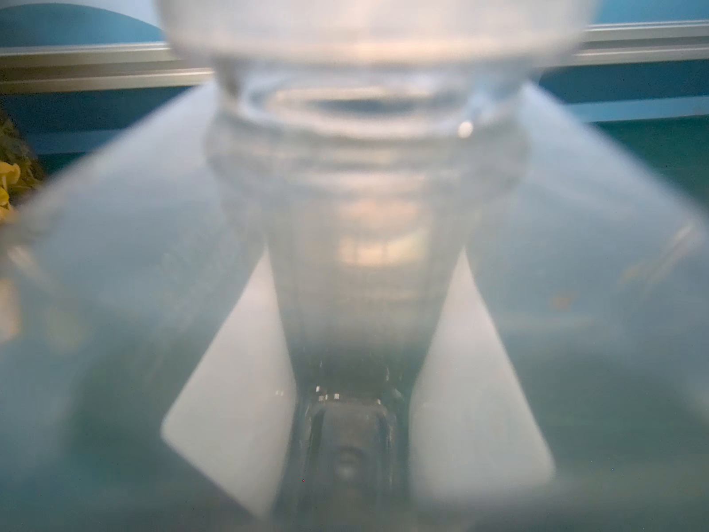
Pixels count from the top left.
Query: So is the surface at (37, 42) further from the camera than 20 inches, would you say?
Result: no
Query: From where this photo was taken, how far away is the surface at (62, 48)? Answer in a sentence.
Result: That's 12.1 inches.
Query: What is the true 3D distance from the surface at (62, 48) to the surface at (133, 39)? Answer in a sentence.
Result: It comes to 2.7 inches.
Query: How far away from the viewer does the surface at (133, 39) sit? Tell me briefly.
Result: 12.7 inches or so.
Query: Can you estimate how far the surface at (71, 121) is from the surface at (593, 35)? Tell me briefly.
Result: About 24.0 inches apart.
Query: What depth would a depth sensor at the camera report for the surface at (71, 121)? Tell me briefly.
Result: Looks like 13.5 inches.
